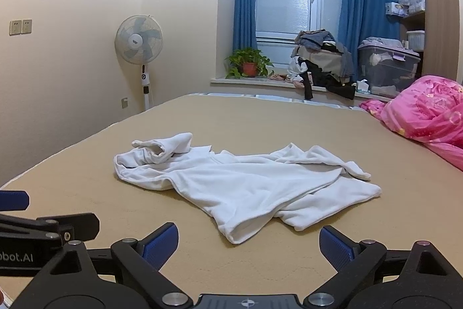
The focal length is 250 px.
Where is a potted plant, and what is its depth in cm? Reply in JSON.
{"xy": [248, 61], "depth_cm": 229.6}
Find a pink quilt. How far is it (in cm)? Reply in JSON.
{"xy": [436, 113], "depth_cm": 84.8}
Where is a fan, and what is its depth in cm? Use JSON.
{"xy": [139, 36], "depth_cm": 167.2}
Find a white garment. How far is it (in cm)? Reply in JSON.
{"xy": [297, 186], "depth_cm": 45.2}
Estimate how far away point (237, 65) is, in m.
2.314
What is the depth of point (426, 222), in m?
0.404
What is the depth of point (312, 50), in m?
2.055
